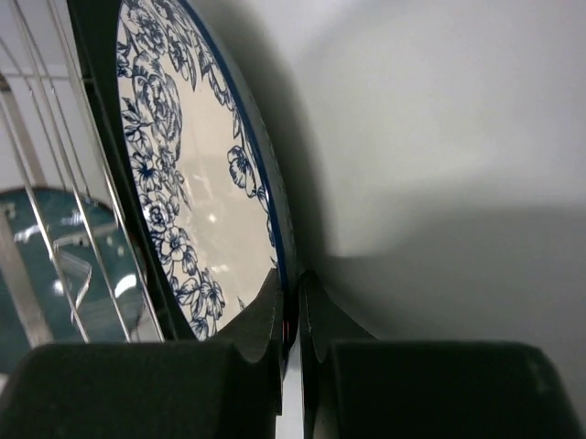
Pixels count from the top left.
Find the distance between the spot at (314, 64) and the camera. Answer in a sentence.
In this image, the depth of the spot at (314, 64) is roughly 108mm.
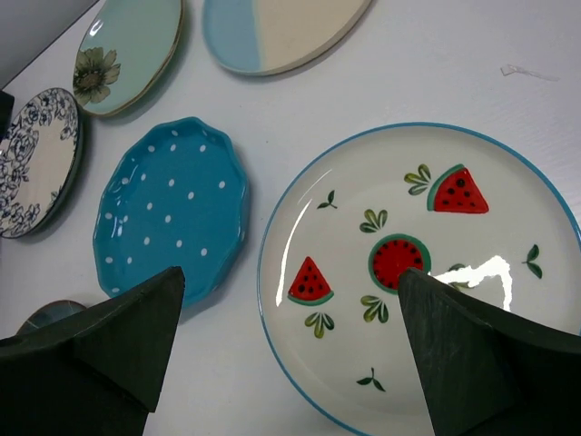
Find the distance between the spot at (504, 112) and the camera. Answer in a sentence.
In this image, the depth of the spot at (504, 112) is roughly 236mm.
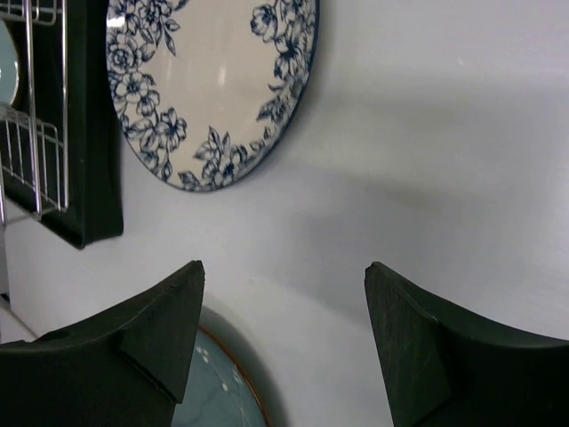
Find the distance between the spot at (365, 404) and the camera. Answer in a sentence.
In this image, the depth of the spot at (365, 404) is roughly 239mm.
